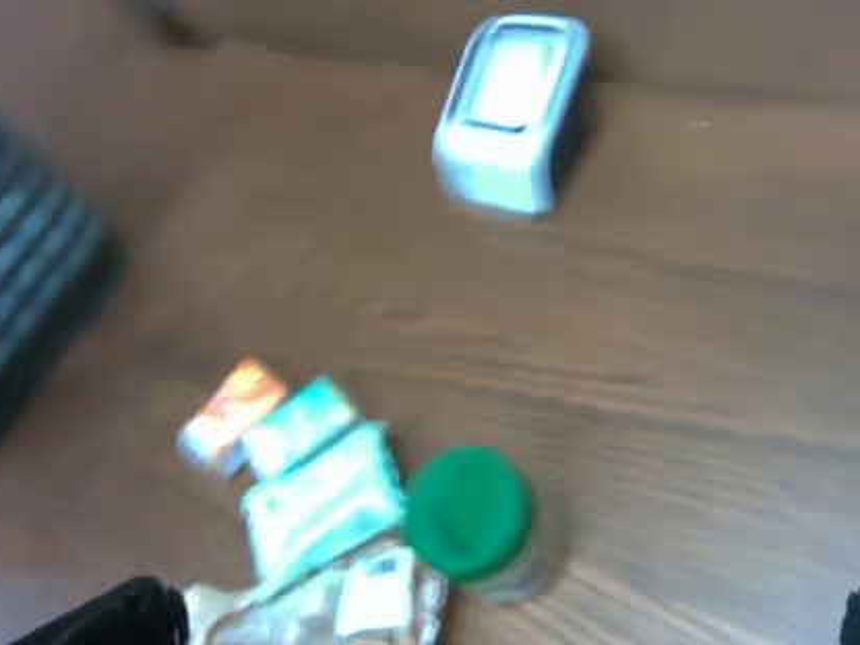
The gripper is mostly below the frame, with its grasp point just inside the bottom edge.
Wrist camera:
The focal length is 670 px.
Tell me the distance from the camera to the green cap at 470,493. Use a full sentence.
The depth of the green cap at 470,493 is 33.6 cm.
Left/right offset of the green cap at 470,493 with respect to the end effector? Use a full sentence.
Measured left/right from the fingertips, the green cap at 470,493 sits 2.9 cm left.
